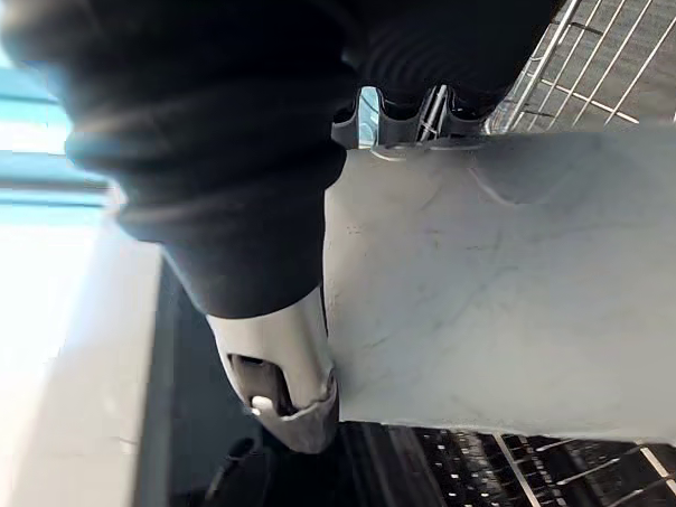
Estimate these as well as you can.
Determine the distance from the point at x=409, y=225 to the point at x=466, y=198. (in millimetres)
18 millimetres
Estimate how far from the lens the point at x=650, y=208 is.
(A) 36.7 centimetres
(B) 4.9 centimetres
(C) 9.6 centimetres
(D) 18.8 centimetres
(C)
